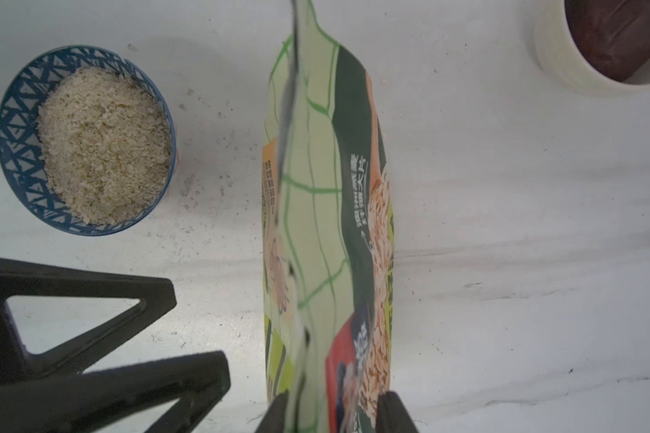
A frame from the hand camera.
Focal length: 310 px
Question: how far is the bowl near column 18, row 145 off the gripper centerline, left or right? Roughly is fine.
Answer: left by 22 centimeters

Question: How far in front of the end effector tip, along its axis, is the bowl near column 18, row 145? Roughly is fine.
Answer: around 15 centimeters

